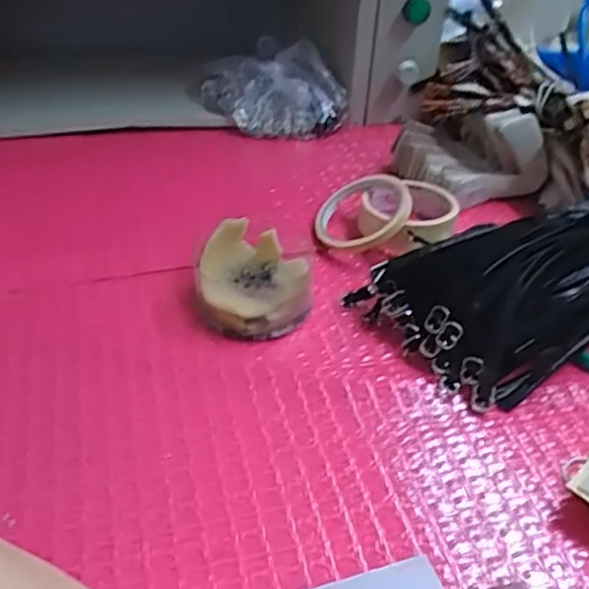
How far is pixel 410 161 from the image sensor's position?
0.703 meters

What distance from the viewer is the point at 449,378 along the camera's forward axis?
1.543 ft

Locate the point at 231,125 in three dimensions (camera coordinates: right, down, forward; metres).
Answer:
(-0.076, -0.203, 0.791)

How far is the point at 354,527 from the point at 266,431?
0.282ft

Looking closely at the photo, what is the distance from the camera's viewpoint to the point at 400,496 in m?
0.403

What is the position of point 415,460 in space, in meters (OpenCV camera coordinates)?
(0.079, 0.108, 0.423)

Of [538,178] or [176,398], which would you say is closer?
[176,398]

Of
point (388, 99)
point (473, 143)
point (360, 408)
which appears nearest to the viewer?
point (360, 408)

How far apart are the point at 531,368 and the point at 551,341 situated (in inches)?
0.95

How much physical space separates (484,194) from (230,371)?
34.7 cm

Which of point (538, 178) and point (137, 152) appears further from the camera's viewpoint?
point (137, 152)

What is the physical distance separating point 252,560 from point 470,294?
0.245 meters

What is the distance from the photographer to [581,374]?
49.1cm

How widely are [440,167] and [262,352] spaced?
0.978 ft

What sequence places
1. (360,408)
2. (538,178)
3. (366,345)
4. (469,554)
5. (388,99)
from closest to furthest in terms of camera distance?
(469,554)
(360,408)
(366,345)
(538,178)
(388,99)

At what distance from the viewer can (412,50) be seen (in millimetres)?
774

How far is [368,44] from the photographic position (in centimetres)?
78.1

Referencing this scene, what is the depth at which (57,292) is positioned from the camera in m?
0.537

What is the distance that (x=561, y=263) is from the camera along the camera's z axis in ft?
1.601

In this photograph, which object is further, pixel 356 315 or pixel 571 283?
pixel 356 315

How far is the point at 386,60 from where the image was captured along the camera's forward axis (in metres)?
0.801

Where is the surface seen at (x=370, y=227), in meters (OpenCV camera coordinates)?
(0.071, -0.062, 0.616)

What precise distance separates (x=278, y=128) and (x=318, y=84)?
7.0 centimetres
